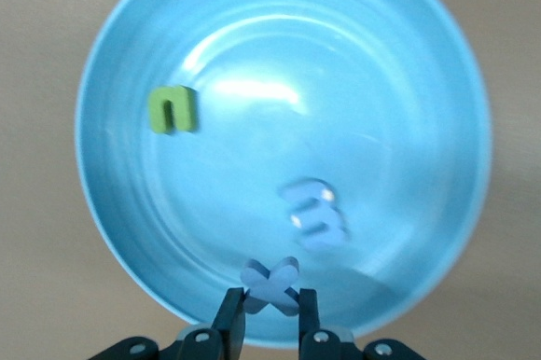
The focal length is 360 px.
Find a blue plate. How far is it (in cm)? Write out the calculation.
Pixel: (332, 73)
Edge pixels: (77, 147), (490, 147)
Apparent size = 490 − 77 = 413 px
Physical size ≈ 20.1 cm
Depth = focal length × physical size / apparent size = 360 × 20.1 / 413 = 17.5 cm
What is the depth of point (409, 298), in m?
0.181
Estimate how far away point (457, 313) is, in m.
0.199
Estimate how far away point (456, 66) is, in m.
0.160
